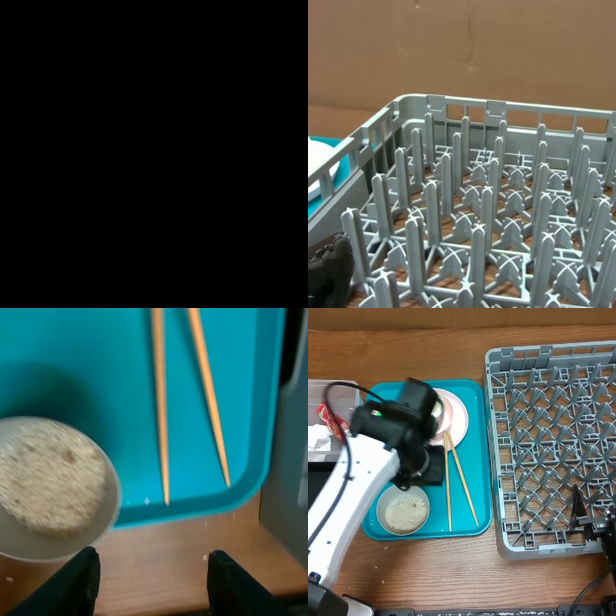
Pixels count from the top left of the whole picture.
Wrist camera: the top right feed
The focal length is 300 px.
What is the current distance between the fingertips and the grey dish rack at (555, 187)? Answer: About 363 mm.
